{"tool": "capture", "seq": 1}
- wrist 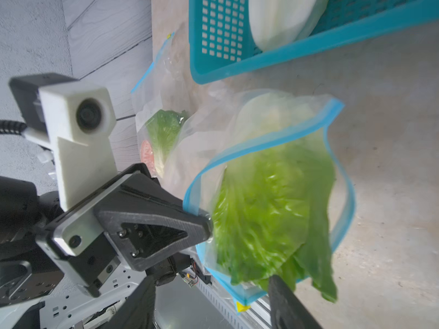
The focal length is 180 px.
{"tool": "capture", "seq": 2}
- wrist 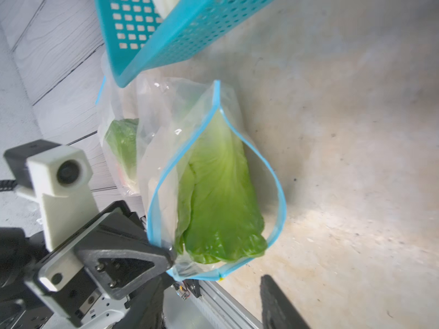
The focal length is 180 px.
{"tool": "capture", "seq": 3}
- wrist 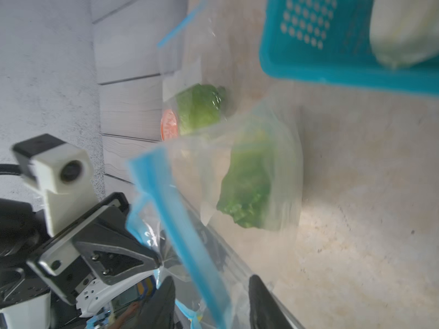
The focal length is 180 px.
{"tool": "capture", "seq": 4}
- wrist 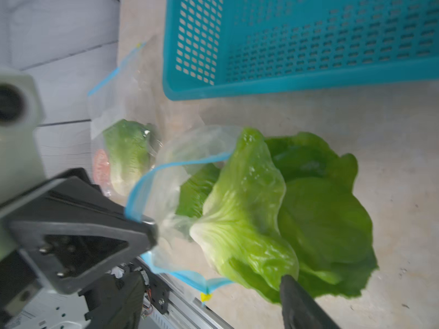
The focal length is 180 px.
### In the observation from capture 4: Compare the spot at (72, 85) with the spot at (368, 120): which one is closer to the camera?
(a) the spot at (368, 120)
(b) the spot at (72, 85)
a

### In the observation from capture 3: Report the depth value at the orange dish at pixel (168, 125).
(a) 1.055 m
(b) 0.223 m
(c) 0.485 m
c

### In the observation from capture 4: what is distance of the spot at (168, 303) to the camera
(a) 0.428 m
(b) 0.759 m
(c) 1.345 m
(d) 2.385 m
a

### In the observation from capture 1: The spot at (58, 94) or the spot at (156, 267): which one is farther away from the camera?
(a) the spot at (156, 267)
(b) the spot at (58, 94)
a

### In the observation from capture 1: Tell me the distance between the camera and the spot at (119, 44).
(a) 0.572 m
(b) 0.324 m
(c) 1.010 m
a

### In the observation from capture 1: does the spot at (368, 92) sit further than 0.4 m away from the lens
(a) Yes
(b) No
b

